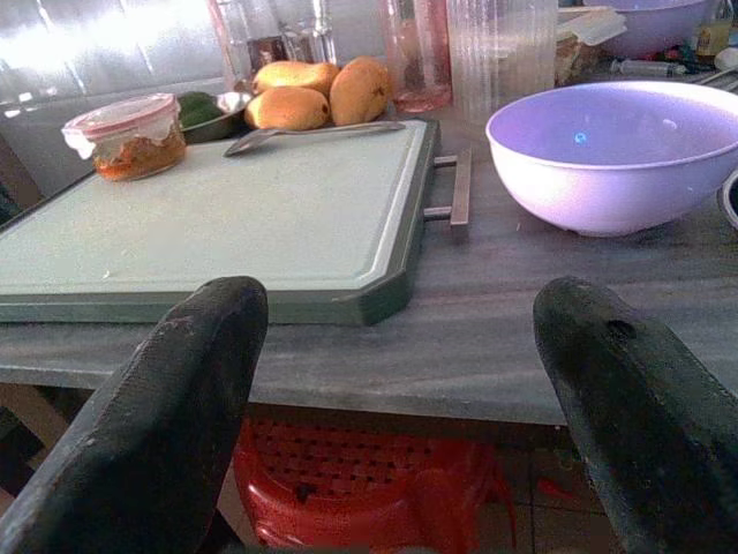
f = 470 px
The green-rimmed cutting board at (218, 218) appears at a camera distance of 34.5 centimetres.
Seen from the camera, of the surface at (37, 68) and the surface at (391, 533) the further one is the surface at (37, 68).
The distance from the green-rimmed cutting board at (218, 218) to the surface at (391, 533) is 33.0 centimetres.
